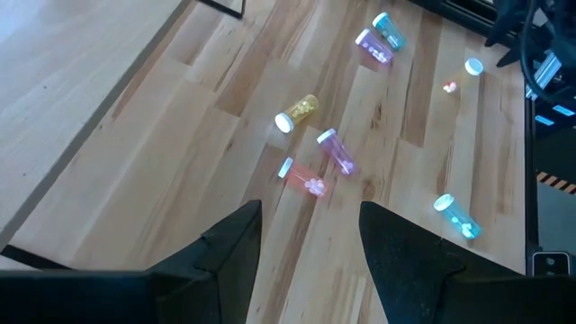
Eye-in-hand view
Q: Estimate from the photo: is the pink bottle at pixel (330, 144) more than 12 cm from the gripper's fingertips in a straight line? Return a boolean.
A: true
Q: Out of reach or not: with a 10 cm straight-line reach from the fingertips, is the round white cap at pixel (283, 121) out of reach? Return a boolean.
A: true
